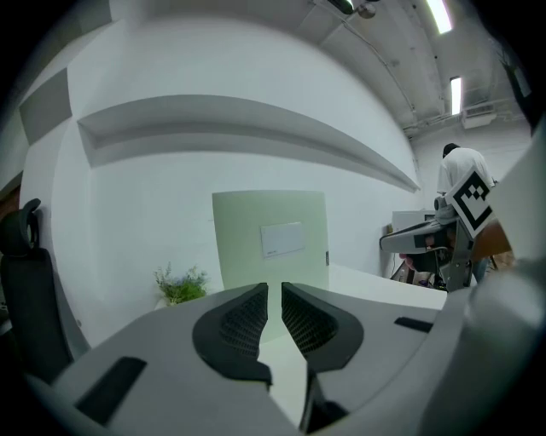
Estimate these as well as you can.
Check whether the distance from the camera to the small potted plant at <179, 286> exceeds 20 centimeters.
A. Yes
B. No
A
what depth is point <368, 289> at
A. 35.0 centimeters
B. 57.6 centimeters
A
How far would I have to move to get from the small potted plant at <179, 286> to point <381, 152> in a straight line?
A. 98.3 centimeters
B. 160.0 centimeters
B
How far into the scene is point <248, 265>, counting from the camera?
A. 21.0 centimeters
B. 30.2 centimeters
A
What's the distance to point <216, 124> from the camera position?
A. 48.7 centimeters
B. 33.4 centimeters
A
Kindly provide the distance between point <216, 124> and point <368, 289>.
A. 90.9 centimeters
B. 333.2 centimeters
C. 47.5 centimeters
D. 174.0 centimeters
A
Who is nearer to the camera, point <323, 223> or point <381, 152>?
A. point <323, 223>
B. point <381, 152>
A
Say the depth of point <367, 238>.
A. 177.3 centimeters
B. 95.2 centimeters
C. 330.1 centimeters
B
